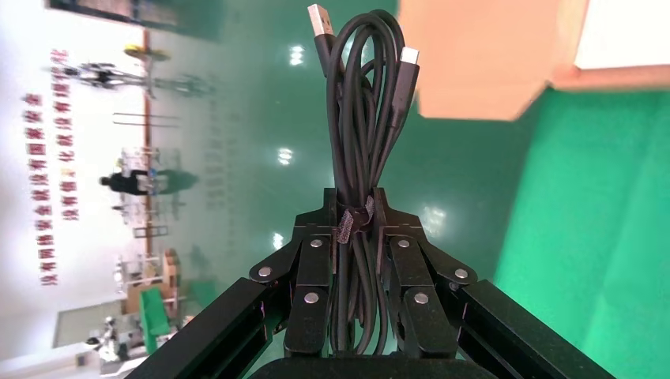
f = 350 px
- Estimate the camera's range to pixel (307, 234). In cm, please. Answer in JSON.
- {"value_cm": 12.9}
- What's the as-the-crow-flies distance from pixel (373, 219) to pixel (246, 290) (cm)? Answer in JSON.
- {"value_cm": 7.1}
- which of pixel (257, 278) and pixel (367, 203) does the camera see from farther away
Answer in JSON.
- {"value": "pixel (367, 203)"}
- Compute the depth of pixel (251, 346) in camera coordinates. In cm, please. Answer in JSON.
- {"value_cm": 9.6}
- Depth estimate for pixel (373, 219), please. In cm, please. Answer in JSON.
- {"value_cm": 15.4}
